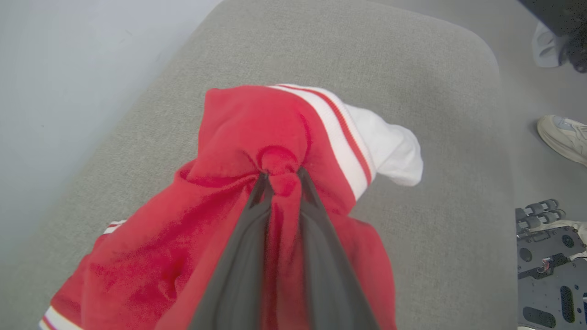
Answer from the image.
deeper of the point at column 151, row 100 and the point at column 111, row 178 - the point at column 151, row 100
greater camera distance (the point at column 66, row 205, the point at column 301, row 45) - the point at column 301, row 45
